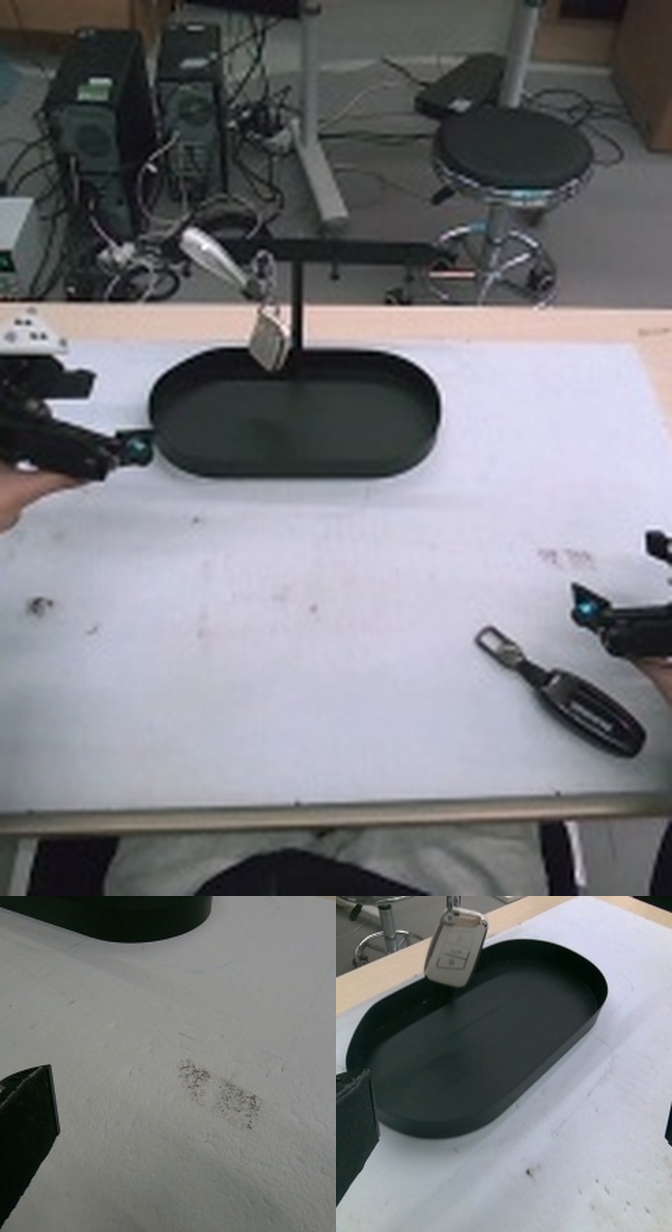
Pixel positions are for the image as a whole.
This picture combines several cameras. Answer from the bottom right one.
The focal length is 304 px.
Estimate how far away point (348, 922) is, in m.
1.615
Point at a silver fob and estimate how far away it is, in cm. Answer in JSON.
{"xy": [456, 951], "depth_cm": 24.7}
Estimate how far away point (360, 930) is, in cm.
157.9
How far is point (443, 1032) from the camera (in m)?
0.307
